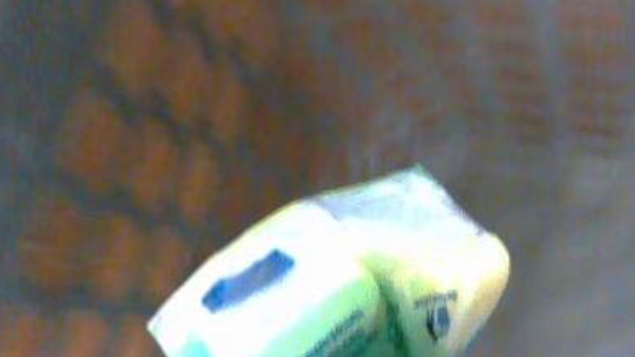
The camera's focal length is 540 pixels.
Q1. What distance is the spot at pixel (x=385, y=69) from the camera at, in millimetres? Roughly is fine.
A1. About 282 mm.

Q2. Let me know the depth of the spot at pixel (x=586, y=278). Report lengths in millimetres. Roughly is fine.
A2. About 263 mm.

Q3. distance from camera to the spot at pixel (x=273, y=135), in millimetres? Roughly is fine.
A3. About 251 mm.

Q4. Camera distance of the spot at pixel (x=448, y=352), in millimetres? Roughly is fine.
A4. About 69 mm.

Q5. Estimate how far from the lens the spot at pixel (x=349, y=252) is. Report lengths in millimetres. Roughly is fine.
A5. About 64 mm.

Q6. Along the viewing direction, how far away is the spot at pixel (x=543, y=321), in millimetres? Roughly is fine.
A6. About 269 mm.

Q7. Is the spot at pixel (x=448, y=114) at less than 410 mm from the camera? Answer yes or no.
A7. Yes.

